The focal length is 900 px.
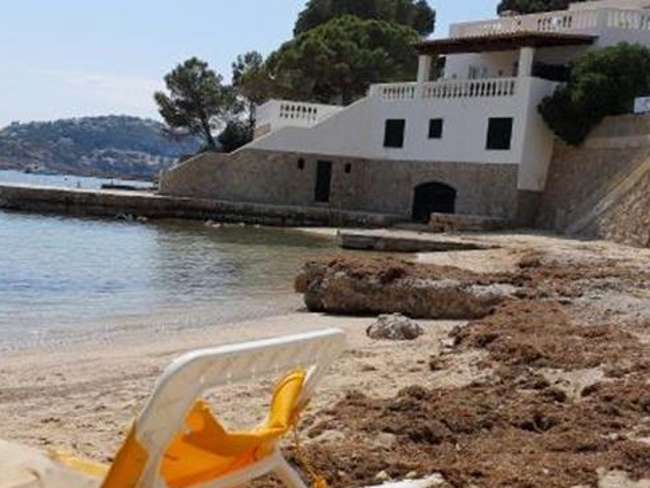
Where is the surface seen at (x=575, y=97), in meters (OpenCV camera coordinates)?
(7.78, -4.59, 30.89)

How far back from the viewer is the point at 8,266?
793 inches

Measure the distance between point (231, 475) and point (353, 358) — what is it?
16.6 ft

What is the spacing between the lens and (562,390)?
6460 millimetres

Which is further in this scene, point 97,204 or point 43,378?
point 97,204

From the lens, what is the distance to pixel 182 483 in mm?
3068

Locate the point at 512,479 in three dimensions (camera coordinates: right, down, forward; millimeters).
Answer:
(918, 1174, 4612)

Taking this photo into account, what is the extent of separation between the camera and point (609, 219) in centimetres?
2719

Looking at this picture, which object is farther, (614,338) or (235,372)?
(614,338)

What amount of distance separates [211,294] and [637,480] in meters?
12.6

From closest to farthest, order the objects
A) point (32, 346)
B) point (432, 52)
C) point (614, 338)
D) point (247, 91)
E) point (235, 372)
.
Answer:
point (235, 372) < point (614, 338) < point (32, 346) < point (432, 52) < point (247, 91)

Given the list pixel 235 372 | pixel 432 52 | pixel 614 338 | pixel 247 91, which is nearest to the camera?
pixel 235 372

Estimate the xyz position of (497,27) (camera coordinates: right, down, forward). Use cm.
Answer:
(628, -803, 3612)

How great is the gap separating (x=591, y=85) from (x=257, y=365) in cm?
2945

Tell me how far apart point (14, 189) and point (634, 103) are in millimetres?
25520

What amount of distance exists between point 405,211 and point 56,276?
19874 millimetres

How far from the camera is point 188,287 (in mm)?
17707

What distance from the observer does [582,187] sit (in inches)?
1203

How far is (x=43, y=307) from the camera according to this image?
14.6m

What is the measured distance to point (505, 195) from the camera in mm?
33084

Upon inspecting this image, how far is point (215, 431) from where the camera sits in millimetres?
3123

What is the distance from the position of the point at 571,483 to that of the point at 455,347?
12.8ft

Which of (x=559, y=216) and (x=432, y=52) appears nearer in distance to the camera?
(x=559, y=216)
